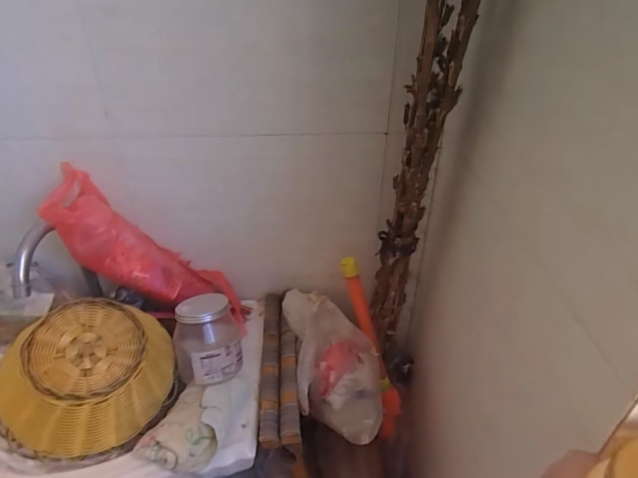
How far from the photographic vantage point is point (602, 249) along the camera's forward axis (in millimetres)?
764

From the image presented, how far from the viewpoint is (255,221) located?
2.679 feet

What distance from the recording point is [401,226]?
2.290ft

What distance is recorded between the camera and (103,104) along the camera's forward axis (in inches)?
25.44

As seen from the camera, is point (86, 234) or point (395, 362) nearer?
point (86, 234)

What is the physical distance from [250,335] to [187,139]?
382mm

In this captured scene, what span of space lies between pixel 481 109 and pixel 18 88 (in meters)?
0.711

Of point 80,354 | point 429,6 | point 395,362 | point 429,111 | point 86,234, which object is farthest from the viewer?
point 395,362

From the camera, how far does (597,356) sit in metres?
0.823

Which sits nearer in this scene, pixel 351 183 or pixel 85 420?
pixel 85 420

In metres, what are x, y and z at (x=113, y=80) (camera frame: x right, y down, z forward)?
(-0.312, -0.241, 0.632)

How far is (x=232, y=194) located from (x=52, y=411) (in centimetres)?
43.7

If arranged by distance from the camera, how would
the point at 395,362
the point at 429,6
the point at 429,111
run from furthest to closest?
the point at 395,362 → the point at 429,111 → the point at 429,6

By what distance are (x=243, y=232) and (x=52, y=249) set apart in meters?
0.378

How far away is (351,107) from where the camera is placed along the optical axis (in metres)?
0.686

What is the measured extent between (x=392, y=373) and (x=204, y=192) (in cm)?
53.5

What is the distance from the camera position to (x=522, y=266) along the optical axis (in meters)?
0.825

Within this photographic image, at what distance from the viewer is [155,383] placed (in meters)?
0.659

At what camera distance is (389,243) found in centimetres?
72.7

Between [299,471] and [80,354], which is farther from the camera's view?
[299,471]

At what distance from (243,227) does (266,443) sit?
1.256ft

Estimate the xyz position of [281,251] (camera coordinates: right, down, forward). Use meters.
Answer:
(-0.075, 0.025, 0.854)

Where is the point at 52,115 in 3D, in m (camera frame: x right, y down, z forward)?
(-0.431, -0.200, 0.666)
